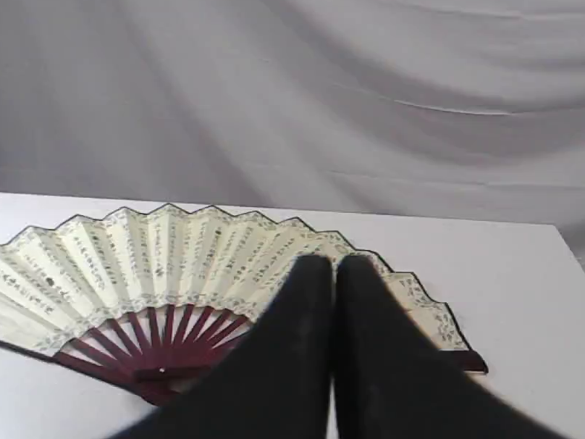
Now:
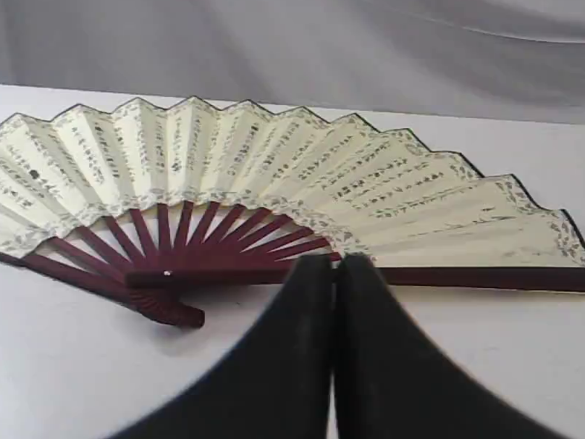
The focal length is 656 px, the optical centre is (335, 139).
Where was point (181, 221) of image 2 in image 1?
[166, 322]
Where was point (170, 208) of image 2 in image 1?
[157, 310]
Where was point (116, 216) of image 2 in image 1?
[117, 318]
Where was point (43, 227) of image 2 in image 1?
[64, 329]
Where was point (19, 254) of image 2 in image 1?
[50, 353]
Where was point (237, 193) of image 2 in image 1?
[206, 295]
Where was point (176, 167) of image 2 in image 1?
[159, 273]
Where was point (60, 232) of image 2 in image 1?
[77, 333]
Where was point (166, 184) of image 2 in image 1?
[152, 288]
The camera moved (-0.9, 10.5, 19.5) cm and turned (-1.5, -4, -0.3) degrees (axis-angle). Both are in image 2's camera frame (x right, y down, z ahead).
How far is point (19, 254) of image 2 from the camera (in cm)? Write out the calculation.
In image 1: (50, 353)
Lens distortion: small
Without the rotation = (50, 353) rotated by (1.5, 4, 0.3) degrees = (104, 327)
Parallax in x = 104 − 19 = 85 px
Pixels from centre = 104 − 335 = -231 px
Depth = (focal length × move right − pixels from centre × move ahead) ÷ parallax = (656 × (-0.9) − (-231) × 19.5) ÷ 85 = (-590.4 − (-4504.5)) ÷ 85 = 3914.1 ÷ 85 = 46.0 cm
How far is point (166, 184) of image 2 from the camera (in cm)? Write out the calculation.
In image 1: (152, 288)
Lens distortion: small
Without the rotation = (152, 288) rotated by (1.5, 4, 0.3) degrees = (201, 267)
Parallax in y = 267 − 184 = 83 px
Pixels from centre = 267 − 139 = 128 px
Depth = (focal length × move down − pixels from centre × move ahead) ÷ parallax = (656 × 10.5 − 128 × 19.5) ÷ 83 = (6888 − 2496) ÷ 83 = 4392 ÷ 83 = 52.9 cm
